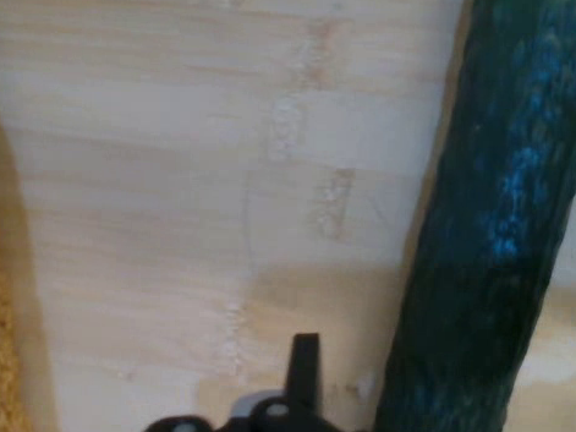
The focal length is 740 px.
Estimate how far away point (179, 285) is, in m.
0.247
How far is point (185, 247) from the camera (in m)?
0.247
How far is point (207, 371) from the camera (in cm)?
24.4
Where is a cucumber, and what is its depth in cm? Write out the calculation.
Position in the image: (530, 88)
Endpoints: (436, 183), (568, 214)
Size in pixels = sqrt((568 - 436)**2 + (214 - 183)**2) = 136 px
Real size ~ 3.7 cm
Depth = focal length * real size / size in pixels = 740 * 3.7 / 136 = 20.1 cm
